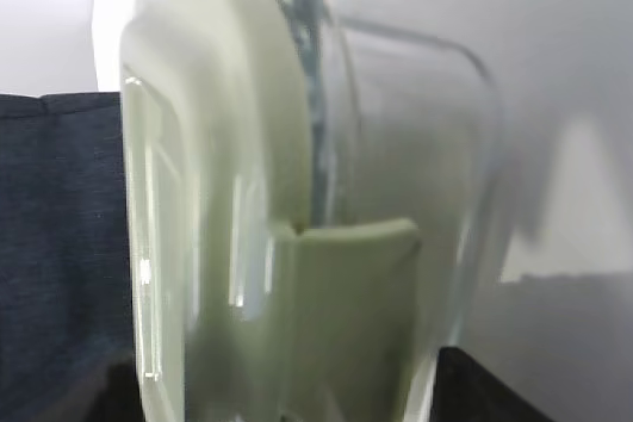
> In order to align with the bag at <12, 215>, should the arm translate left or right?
left
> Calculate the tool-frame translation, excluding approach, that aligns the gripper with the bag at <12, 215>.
14.2 centimeters left and 3.5 centimeters down
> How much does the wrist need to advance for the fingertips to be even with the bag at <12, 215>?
about 20.6 centimeters
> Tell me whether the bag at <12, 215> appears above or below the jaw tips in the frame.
above
